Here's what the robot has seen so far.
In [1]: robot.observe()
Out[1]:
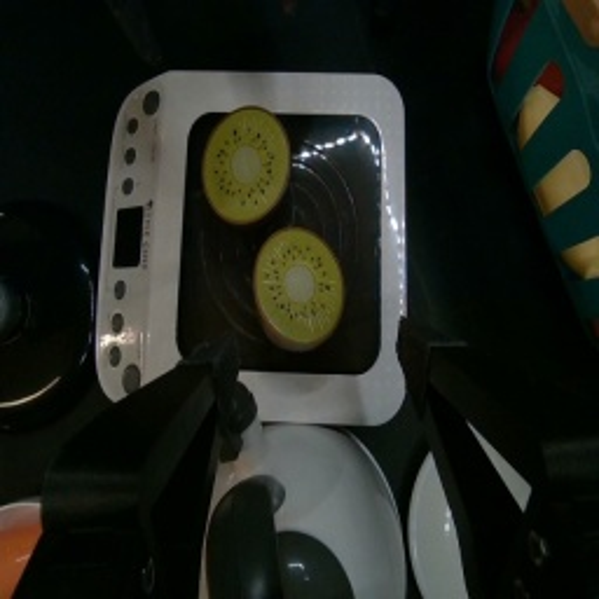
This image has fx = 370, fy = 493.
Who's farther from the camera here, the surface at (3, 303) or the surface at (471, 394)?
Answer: The surface at (3, 303).
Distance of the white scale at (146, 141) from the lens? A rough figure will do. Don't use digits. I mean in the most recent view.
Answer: Twenty-two centimetres.
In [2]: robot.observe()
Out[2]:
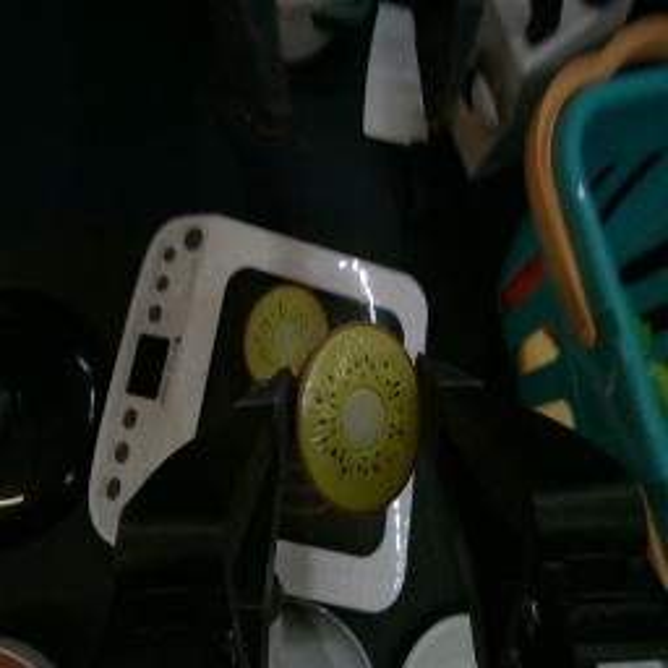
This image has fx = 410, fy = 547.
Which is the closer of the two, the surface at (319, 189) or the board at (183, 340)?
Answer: The board at (183, 340).
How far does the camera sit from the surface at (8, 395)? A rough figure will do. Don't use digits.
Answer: Twenty-two centimetres.
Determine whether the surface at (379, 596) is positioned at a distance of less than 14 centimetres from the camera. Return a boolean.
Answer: False
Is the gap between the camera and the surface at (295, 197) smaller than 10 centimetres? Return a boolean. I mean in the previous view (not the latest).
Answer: False
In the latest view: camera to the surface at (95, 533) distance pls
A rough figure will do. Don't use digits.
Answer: Twenty-three centimetres.
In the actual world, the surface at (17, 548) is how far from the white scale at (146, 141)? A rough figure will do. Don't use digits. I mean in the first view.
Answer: Nineteen centimetres.
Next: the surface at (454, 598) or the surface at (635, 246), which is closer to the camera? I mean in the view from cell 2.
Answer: The surface at (454, 598).
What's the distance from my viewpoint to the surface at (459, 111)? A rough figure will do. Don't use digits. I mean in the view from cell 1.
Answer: Twenty-four centimetres.
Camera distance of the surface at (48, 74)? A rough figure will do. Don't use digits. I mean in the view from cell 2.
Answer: Twenty-eight centimetres.
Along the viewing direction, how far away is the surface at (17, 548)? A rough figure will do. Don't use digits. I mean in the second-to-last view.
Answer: Twenty centimetres.
